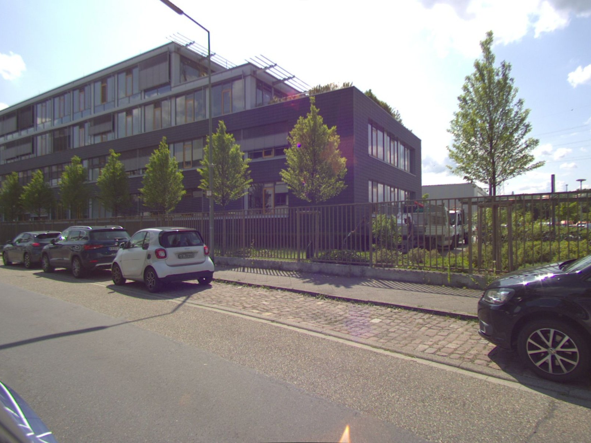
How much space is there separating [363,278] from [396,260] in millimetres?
940

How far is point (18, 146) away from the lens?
46.0 metres

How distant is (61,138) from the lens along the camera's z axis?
40.9m

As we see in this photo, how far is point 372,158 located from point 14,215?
28730mm

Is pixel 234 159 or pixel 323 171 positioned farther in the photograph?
pixel 234 159

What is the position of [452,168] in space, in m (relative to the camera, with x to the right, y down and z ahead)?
(4.23, -1.40, 9.81)

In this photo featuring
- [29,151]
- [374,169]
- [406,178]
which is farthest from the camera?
[29,151]

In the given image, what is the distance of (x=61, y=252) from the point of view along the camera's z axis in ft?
40.6

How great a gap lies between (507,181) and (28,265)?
55.3ft

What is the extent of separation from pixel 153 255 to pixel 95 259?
12.6ft

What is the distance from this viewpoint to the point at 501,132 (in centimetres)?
878

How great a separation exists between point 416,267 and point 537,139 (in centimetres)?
398

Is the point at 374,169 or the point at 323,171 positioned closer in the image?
the point at 323,171

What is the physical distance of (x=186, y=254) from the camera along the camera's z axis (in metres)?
9.26

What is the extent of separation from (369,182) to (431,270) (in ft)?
50.1

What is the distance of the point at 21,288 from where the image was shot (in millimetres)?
9856

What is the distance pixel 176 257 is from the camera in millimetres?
9010

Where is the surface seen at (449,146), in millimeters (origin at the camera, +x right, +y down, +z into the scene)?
(4147, -1959, 9789)

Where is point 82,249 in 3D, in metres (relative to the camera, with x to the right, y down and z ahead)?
(-6.49, 0.84, 11.44)

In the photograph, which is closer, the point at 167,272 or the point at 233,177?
the point at 167,272

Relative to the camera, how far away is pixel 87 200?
2548cm

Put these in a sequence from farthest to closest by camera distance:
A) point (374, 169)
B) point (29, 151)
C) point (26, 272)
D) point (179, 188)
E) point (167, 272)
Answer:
1. point (29, 151)
2. point (374, 169)
3. point (179, 188)
4. point (26, 272)
5. point (167, 272)

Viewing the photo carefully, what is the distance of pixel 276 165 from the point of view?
24446 mm
